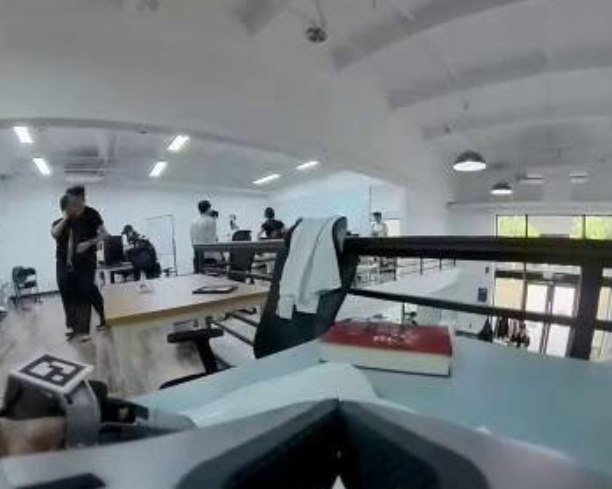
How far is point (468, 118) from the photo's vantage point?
14.463 feet

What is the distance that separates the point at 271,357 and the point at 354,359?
197 millimetres

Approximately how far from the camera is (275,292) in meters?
1.23

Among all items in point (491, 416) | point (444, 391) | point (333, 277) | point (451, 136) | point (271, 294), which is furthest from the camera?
point (451, 136)

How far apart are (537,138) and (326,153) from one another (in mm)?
4427

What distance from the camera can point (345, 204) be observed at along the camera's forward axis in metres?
5.76

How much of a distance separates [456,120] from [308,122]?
3.14m

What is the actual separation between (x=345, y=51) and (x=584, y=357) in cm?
424.0

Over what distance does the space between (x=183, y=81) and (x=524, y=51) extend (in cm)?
433.0

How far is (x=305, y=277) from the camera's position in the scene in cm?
105.1

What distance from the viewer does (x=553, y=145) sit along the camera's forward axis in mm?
3926

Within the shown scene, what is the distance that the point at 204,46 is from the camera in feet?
8.74

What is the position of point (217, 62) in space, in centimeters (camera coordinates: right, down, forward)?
(-106.1, -209.2, 278.4)

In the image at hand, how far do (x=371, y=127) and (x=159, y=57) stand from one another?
3.35 m

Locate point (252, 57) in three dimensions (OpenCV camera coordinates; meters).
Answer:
(-0.717, -2.330, 3.028)

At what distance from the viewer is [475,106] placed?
13.098ft

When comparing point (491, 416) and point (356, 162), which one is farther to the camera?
point (356, 162)

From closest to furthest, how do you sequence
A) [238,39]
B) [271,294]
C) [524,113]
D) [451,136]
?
[271,294], [238,39], [524,113], [451,136]

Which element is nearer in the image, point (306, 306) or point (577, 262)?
point (577, 262)

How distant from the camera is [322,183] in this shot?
608.7 cm

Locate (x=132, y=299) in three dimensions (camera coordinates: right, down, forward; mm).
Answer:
(-913, 268, 1281)

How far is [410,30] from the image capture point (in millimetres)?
2764
